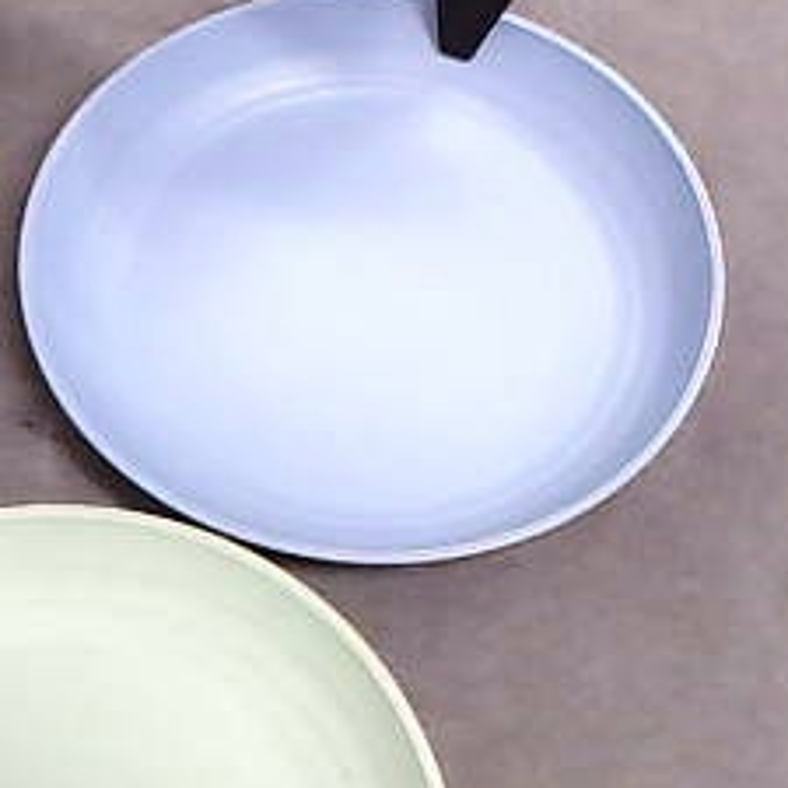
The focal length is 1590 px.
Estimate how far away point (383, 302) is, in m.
0.47
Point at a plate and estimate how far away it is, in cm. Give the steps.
Pixel: (372, 295)
Endpoints: (33, 197), (710, 361)
Size in pixels = √((710 − 33)² + (361 − 197)²) = 697 px
Physical size ≈ 19.9 cm
Depth = focal length × physical size / size in pixels = 1590 × 19.9 / 697 = 45.4 cm
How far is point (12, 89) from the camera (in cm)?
51.3
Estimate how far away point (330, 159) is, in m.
0.50
